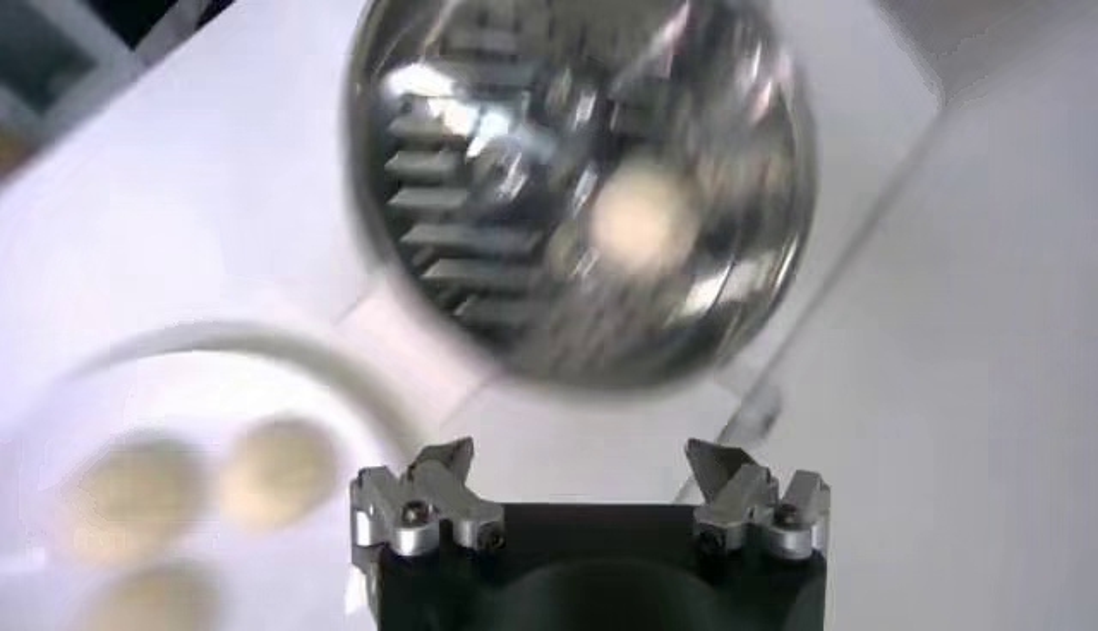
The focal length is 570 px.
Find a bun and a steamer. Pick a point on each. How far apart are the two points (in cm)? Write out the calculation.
Bun: at (639, 213), depth ≈ 39.5 cm
Steamer: at (500, 191), depth ≈ 37.6 cm
Offset across the image ≈ 9.5 cm
Depth offset = 39.5 − 37.6 = 1.9 cm
Straight-line distance = √(offset across the image² + depth offset²) = √(9.5² + 1.9²) = 9.7 cm
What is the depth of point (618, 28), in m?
0.413
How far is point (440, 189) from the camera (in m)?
0.364
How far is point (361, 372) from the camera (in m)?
0.488
